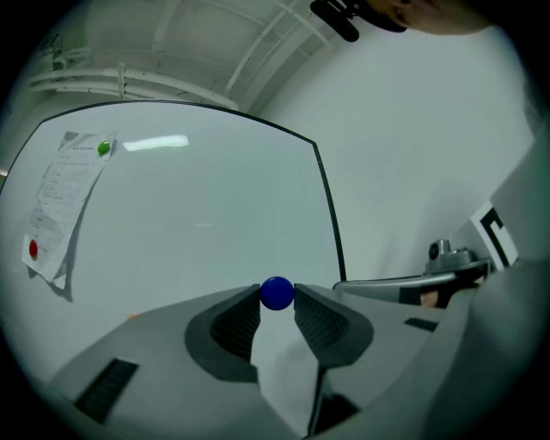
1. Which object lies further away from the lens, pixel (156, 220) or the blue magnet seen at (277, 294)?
Pixel (156, 220), it's more distant.
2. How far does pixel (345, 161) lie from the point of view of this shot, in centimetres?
I'd say 49.4 centimetres.
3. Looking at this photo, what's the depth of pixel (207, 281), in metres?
The camera is 0.151 metres from pixel (207, 281).
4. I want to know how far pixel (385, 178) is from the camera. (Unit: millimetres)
358 millimetres.
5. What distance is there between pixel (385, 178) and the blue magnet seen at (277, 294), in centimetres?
It's about 50.1 centimetres.
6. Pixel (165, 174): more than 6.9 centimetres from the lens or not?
yes
